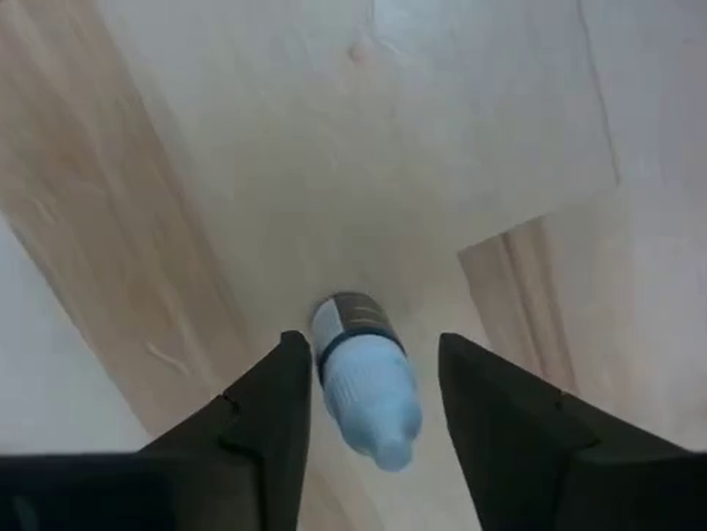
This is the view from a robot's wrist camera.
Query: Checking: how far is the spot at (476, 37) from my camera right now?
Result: Approximately 10.6 cm
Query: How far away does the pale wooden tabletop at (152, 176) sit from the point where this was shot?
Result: Approximately 10.5 cm
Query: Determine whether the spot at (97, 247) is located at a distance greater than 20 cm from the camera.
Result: No
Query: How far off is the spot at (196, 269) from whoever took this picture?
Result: Approximately 11.2 cm
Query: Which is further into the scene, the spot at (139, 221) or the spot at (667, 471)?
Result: The spot at (139, 221)
